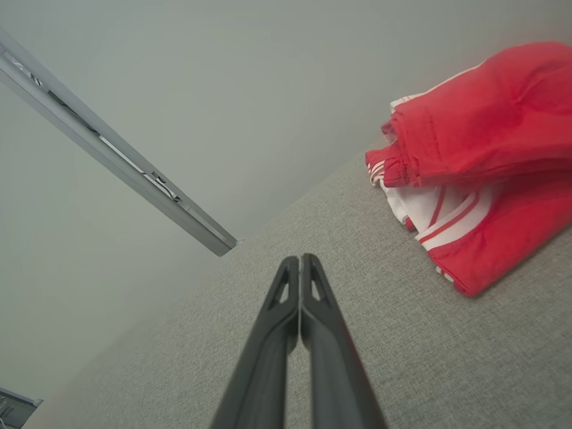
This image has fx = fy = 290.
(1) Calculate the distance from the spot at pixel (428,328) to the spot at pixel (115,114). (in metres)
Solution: 0.697 m.
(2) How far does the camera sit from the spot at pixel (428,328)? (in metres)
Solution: 0.180 m.
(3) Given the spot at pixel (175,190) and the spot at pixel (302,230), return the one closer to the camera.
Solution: The spot at pixel (302,230).
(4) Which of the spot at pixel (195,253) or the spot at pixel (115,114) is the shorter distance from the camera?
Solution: The spot at pixel (115,114).
